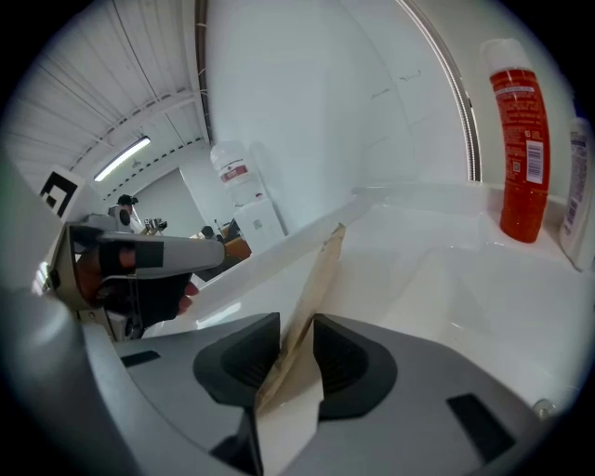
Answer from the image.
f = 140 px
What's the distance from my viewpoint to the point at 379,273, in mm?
Roughly 151 mm.
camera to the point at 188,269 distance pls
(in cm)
Roughly 10 cm.
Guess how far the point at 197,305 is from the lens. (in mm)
Roughly 183 mm.
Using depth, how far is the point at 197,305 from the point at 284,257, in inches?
Roughly 6 in.
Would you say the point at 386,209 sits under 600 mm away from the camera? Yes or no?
Yes.
